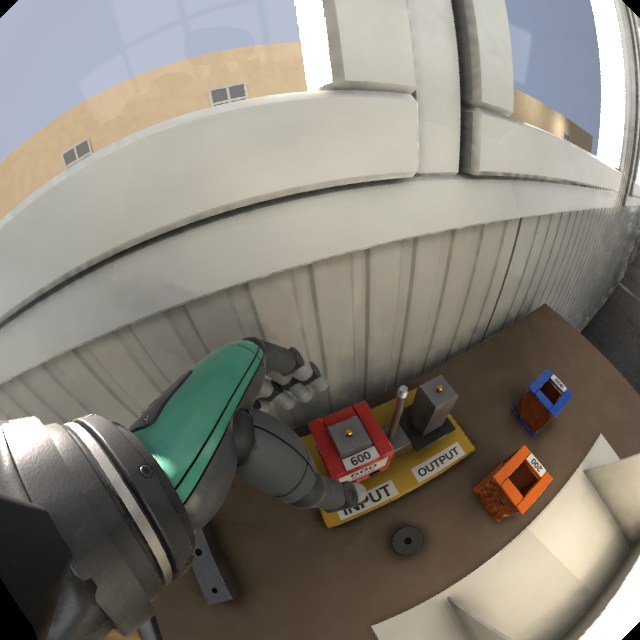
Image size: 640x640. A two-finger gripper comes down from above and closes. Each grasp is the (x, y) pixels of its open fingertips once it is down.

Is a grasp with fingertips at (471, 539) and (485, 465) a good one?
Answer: No

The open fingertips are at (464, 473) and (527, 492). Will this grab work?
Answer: No

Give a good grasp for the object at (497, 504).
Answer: [[509, 451], [509, 523]]

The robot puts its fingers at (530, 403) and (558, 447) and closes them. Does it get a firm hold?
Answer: No

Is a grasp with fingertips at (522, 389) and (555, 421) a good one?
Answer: Yes

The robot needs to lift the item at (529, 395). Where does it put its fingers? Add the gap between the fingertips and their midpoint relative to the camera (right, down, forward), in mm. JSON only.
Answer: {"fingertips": [[523, 385], [560, 420]], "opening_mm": 82, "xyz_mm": [310, 116, 266]}

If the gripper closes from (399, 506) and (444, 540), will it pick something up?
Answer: No

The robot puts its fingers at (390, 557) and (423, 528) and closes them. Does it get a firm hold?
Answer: Yes

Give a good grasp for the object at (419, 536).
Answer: [[404, 518], [406, 564]]

